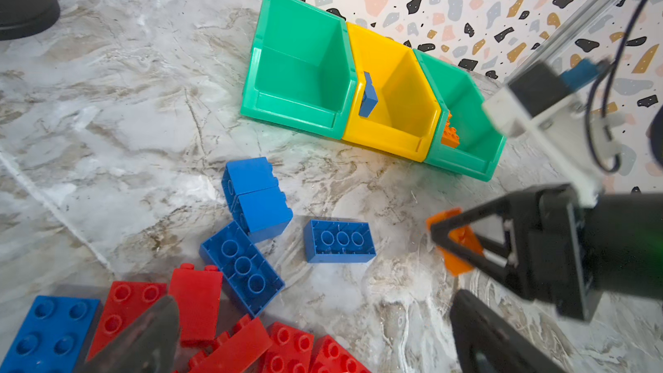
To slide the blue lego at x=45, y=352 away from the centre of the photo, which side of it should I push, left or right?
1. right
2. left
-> 1
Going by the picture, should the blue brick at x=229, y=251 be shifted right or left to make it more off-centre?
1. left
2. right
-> 1
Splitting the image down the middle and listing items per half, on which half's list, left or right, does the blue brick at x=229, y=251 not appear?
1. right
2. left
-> 1
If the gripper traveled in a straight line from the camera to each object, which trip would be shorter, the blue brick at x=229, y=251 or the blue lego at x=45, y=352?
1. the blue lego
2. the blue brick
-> 1
